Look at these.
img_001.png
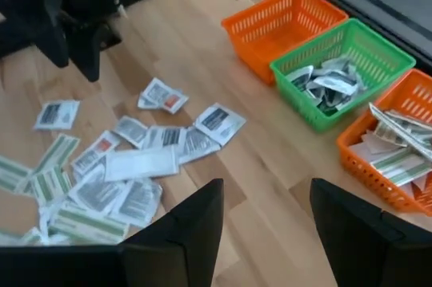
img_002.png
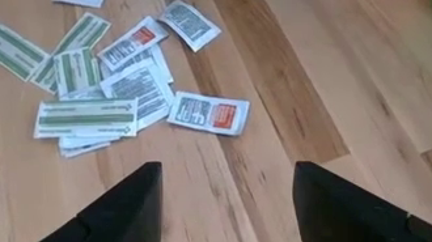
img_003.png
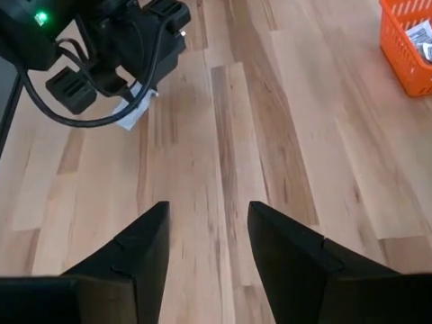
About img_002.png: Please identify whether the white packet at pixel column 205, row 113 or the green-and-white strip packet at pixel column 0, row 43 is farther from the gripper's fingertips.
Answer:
green-and-white strip packet
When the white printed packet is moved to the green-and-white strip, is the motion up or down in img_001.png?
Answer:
down
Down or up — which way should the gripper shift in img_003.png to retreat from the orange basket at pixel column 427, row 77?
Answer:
down
